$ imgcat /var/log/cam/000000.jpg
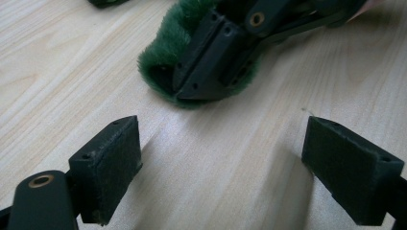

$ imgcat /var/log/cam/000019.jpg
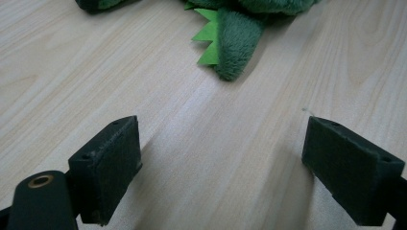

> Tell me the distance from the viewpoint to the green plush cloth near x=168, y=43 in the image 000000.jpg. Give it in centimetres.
approximately 10.1 cm
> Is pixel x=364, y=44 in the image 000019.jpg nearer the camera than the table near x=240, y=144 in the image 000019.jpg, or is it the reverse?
the table near x=240, y=144 in the image 000019.jpg
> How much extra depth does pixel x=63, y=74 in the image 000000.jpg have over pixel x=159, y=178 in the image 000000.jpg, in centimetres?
approximately 2.9 cm
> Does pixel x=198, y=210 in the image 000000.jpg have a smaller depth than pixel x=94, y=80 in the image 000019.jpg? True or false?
true
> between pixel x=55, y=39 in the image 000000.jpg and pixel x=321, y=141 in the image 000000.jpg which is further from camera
pixel x=55, y=39 in the image 000000.jpg
